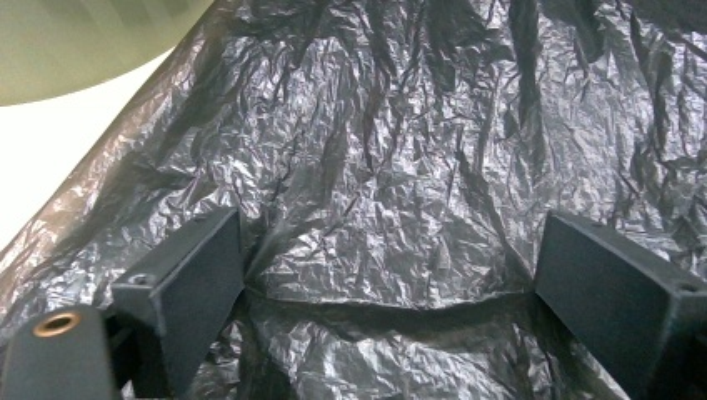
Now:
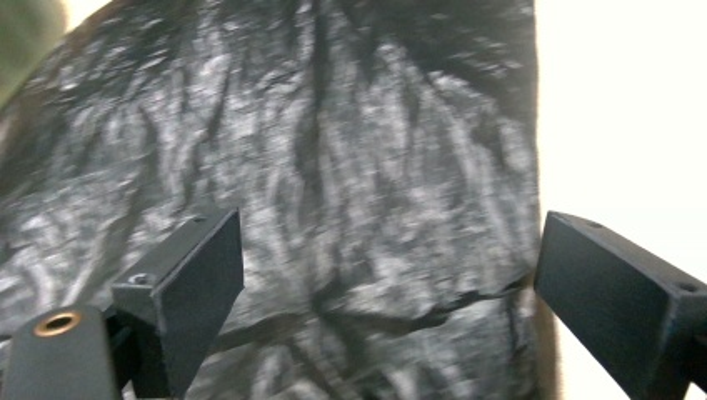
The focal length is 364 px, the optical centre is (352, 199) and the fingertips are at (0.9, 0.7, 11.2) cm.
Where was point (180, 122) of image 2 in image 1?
[372, 67]
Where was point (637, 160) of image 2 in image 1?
out of view
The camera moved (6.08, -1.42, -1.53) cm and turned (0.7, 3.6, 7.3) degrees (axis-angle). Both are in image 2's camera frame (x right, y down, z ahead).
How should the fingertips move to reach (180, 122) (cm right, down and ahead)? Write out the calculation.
Match in image 1: (372, 67)
Lens distortion: small
With the camera's turn undone = (372, 67) rotated by (-0.7, -3.6, -7.3) degrees = (333, 72)
Disparity in x = 333 − 180 = 153 px
Pixels from centre = 333 − 352 = -19 px
Depth = (focal length × move right − pixels from centre × move ahead) ÷ disparity = (364 × 6.08 − (-19) × (-1.53)) ÷ 153 = (2213.12 − 29.07) ÷ 153 = 2184.05 ÷ 153 = 14.3 cm
Right of the camera = (x − centre x) × depth ÷ focal length = (180 − 352) × 14.3 ÷ 364 = -6.8 cm
Down from the camera = (y − centre y) × depth ÷ focal length = (122 − 199) × 14.3 ÷ 364 = -3.0 cm
From the fingertips = (right, down, depth) − fingertips = (-6.8, -3.0, 14.3) − (0.9, 0.7, 11.2) = (-7.7, -3.7, 3.1) cm
Between the fingers? no
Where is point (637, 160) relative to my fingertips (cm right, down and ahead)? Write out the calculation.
Match in image 1: out of view, so can't triangulate
Depth ≈ 13.9 cm
Right of the camera = (x − centre x) × depth ÷ focal length = (637 − 352) × 13.9 ÷ 364 = 10.9 cm
Down from the camera = (y − centre y) × depth ÷ focal length = (160 − 199) × 13.9 ÷ 364 = -1.5 cm
From the fingertips = (right, down, depth) − fingertips = (10.9, -1.5, 13.9) − (0.9, 0.7, 11.2) = (10.0, -2.2, 2.7) cm
Between the fingers? no
